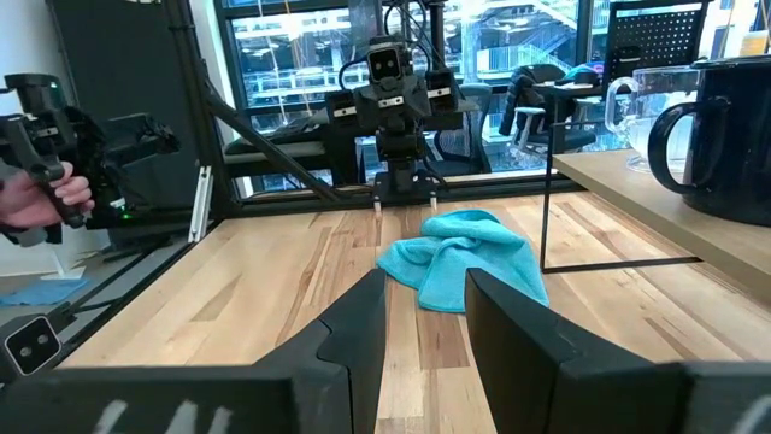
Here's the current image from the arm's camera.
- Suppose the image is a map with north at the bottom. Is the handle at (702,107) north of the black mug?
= no
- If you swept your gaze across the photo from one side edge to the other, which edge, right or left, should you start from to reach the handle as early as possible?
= right
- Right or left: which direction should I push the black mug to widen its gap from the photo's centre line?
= right
